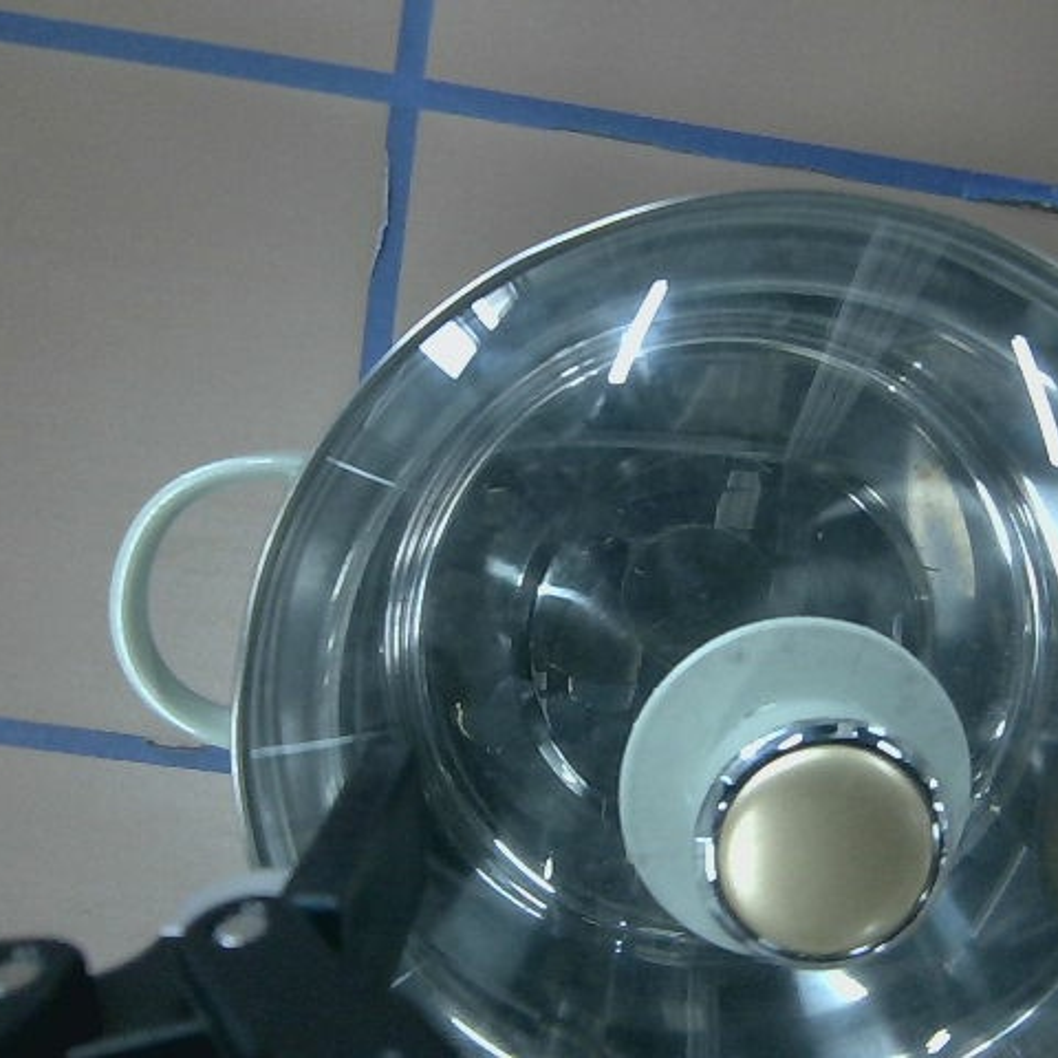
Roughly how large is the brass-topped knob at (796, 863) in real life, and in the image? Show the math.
True size: about 3.8 cm
Opposite edges: (721, 899), (929, 802)
Size in pixels = sqrt((929 - 721)^2 + (899 - 802)^2) = 230 px
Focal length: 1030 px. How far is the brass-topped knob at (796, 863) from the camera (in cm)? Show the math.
Distance from the camera = focal length * true size / size in pixels = 1030 * 3.8 / 230 = 17.0 cm
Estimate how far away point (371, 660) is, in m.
0.25
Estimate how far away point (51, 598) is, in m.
0.36
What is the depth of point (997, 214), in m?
0.35
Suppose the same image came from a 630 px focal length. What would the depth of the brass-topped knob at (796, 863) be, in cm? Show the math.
Distance from the camera = focal length * true size / size in pixels = 630 * 3.8 / 230 = 10.4 cm
